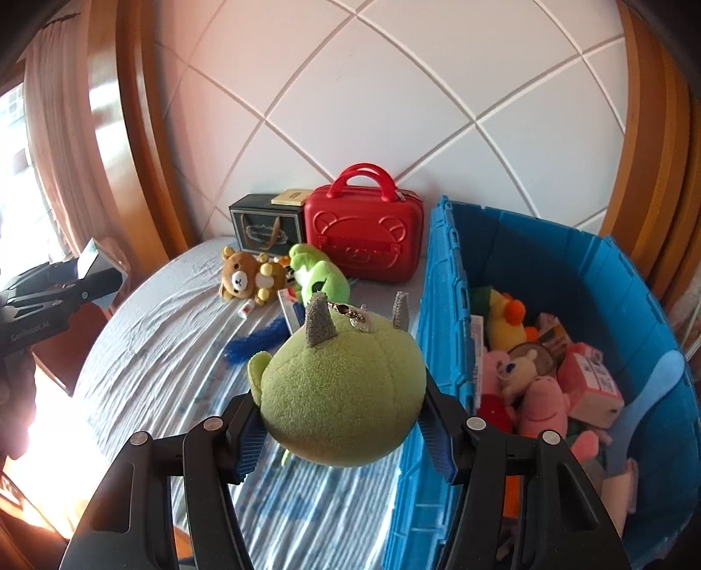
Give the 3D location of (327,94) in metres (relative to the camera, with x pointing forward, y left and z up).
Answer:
(0.570, 0.047, 0.550)

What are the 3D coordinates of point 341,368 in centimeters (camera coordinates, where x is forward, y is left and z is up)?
(7.7, 0.1, -2.0)

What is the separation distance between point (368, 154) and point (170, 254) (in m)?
0.927

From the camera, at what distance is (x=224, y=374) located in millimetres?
536

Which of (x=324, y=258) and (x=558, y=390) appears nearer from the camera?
(x=558, y=390)

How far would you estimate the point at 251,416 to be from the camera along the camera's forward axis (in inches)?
3.22

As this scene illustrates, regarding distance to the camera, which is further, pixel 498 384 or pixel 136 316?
pixel 136 316

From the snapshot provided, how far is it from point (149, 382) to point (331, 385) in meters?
0.668

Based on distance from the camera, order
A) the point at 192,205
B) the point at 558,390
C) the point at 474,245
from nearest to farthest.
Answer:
1. the point at 558,390
2. the point at 474,245
3. the point at 192,205

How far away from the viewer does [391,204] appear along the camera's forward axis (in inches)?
23.01

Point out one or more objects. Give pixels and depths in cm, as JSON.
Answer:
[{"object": "round green one-eyed plush", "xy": [344, 395], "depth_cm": 7.5}, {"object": "blue bin", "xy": [438, 281], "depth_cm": 29.2}]

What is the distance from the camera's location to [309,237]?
0.691 meters

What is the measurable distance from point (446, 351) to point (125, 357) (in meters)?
0.793

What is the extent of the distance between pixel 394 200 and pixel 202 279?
25.18 inches

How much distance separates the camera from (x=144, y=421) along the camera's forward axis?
433 mm

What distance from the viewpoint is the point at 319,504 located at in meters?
0.344

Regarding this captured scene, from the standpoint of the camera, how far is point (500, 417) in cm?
26.6

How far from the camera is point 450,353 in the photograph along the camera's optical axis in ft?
0.686
